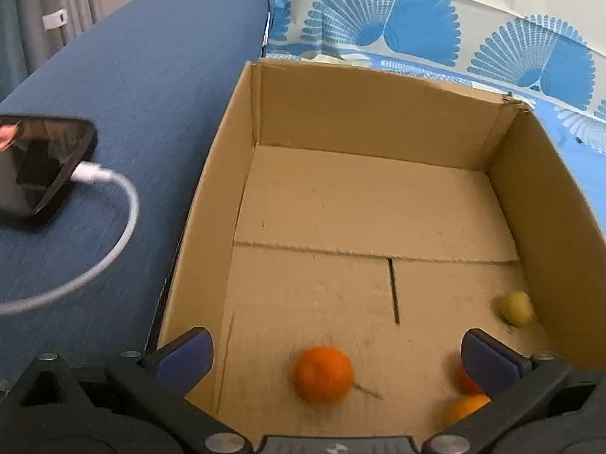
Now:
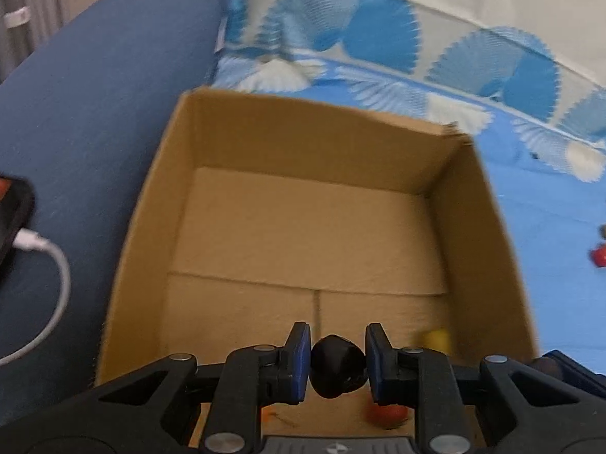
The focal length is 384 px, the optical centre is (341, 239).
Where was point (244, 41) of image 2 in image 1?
[288, 37]
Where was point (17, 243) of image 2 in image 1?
[76, 175]
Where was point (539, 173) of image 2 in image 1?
[586, 155]
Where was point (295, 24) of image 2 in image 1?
[338, 19]
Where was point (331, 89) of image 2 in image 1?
hidden
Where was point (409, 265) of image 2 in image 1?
[479, 234]
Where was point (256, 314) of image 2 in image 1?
[329, 282]
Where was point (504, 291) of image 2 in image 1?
[583, 242]
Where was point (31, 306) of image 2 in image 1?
[87, 245]
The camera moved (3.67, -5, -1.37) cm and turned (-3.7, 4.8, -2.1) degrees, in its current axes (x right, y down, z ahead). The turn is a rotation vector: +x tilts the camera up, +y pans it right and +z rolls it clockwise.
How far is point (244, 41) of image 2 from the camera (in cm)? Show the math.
Same point in image 1: (288, 37)
Lens distortion: too large to triangulate
Depth by eye ≈ 53.3 cm
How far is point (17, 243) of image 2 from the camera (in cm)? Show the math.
Same point in image 1: (76, 175)
Lens distortion: too large to triangulate
Depth by eye ≈ 15.9 cm
